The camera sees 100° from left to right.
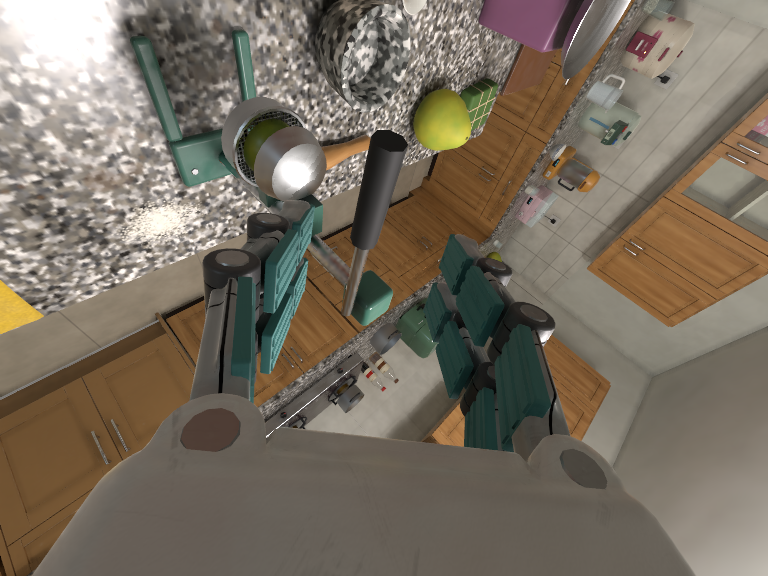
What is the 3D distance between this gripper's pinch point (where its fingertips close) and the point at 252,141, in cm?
32.2

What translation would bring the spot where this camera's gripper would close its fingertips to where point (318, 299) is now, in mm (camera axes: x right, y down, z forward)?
(-407, 76, 1866)

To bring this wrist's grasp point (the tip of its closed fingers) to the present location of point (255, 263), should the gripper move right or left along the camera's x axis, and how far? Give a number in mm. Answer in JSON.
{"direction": "left", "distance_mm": 32}

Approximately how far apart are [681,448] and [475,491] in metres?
2.748

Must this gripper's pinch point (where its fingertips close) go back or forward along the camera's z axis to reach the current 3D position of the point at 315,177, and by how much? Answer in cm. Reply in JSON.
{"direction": "forward", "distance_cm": 24.7}

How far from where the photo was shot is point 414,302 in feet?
7.359

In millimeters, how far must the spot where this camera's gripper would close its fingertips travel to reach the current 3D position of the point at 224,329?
88

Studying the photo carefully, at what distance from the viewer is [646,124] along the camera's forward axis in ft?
6.882

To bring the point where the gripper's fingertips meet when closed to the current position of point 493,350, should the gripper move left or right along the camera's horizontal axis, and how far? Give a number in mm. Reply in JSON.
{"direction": "right", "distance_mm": 42}

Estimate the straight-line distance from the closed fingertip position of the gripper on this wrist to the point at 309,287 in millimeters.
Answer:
1965

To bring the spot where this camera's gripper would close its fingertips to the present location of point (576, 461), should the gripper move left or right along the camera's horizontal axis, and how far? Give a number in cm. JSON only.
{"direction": "right", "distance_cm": 3.9}

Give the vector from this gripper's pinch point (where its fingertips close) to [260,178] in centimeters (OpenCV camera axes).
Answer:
(-14.1, -12.5, 22.9)

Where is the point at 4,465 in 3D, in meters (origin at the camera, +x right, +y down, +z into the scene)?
(-1.537, 0.719, 1.299)

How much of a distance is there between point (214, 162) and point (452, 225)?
2.328 metres

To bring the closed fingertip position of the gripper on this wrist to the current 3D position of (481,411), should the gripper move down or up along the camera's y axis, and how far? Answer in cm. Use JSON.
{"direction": "down", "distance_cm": 4.4}

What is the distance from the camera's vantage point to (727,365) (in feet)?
7.127

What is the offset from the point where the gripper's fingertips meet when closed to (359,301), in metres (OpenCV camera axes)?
(-0.026, 0.020, 0.247)

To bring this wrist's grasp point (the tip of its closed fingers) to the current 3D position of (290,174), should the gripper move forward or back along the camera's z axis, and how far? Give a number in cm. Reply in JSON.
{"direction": "forward", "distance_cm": 22.4}

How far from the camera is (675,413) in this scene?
7.298 feet

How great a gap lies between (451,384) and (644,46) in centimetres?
238.6
